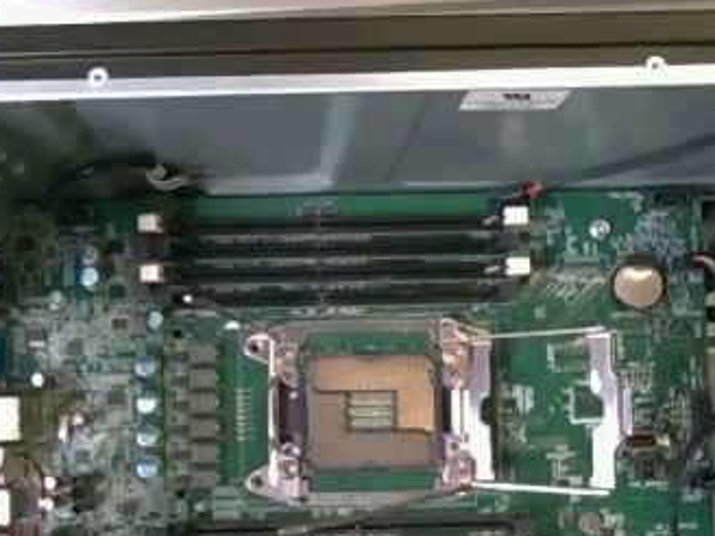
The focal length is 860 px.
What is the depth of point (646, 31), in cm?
21.2
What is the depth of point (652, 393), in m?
0.36
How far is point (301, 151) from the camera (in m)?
0.30
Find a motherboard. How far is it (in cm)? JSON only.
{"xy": [360, 425], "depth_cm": 35.7}
